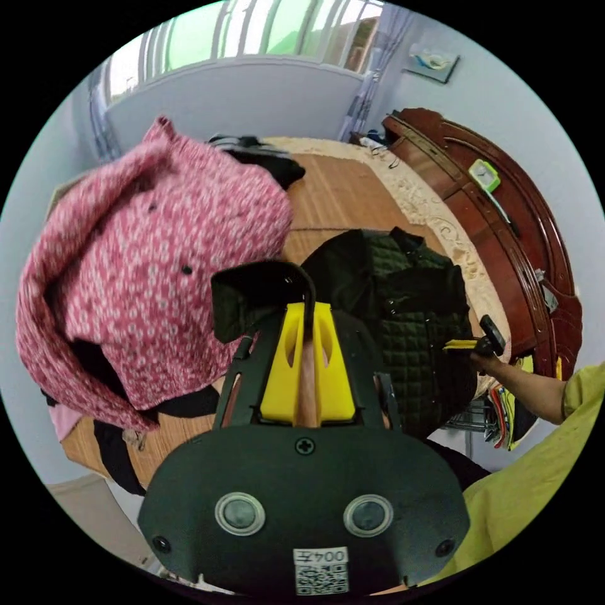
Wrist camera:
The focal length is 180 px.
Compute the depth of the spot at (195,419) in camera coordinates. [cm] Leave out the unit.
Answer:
31.5
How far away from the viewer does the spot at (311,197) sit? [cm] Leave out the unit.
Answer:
63.6
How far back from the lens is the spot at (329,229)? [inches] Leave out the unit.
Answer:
23.0
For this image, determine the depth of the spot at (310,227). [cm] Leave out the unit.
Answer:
57.0
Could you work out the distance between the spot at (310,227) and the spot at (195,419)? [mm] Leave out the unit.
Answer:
650
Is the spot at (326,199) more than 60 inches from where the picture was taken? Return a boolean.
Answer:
false
